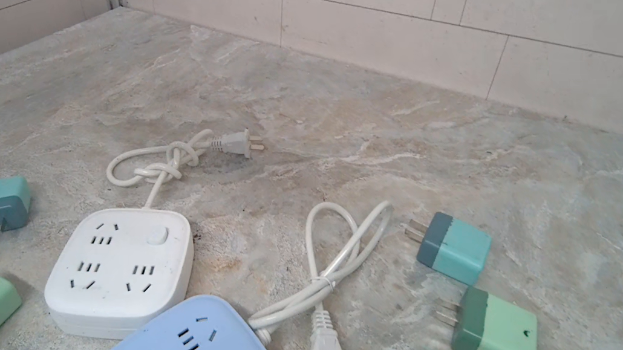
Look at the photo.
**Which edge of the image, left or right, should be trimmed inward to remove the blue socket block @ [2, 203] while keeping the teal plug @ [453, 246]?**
left

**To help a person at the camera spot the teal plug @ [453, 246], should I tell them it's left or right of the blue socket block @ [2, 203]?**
right

